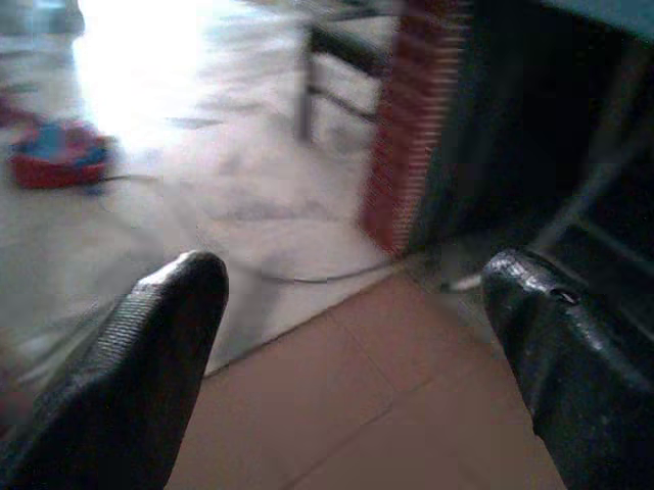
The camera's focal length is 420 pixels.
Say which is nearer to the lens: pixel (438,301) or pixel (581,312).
Pixel (581,312)
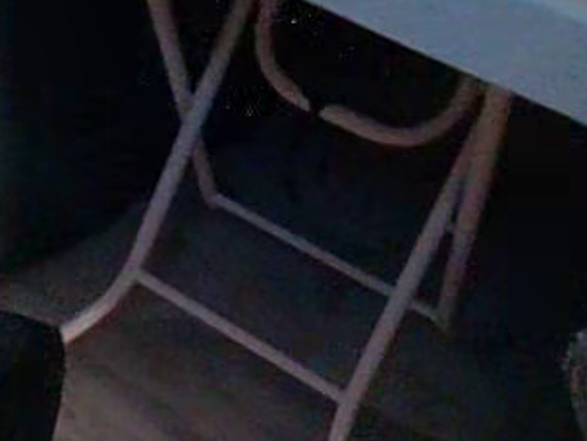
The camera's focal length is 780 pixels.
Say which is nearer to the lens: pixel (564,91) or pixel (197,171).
Pixel (564,91)
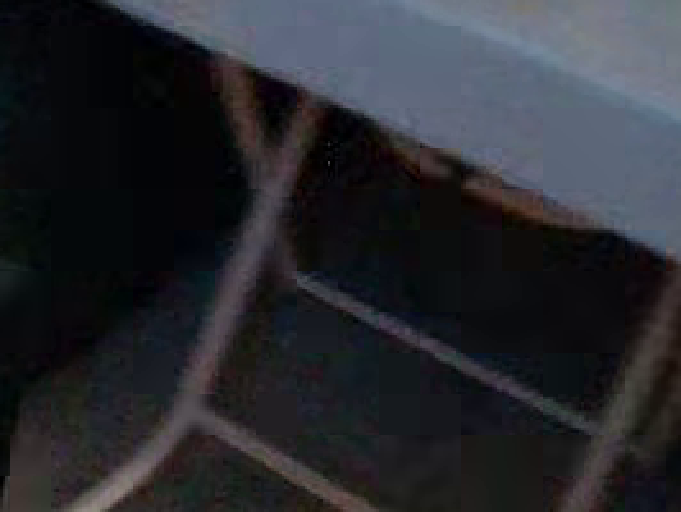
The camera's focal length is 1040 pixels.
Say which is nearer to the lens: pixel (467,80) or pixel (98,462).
Pixel (467,80)
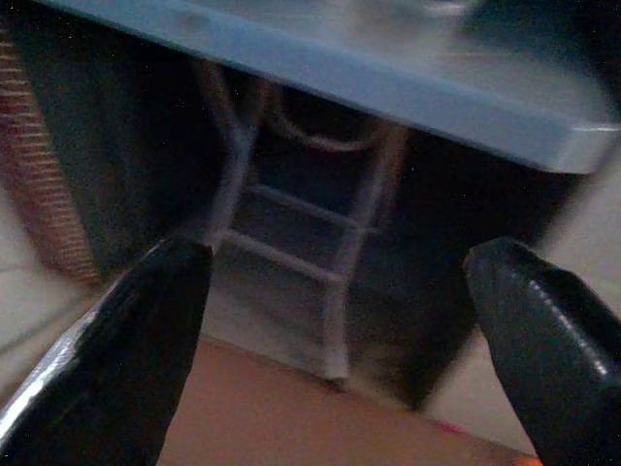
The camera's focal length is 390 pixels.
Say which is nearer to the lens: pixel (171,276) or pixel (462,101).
Pixel (171,276)
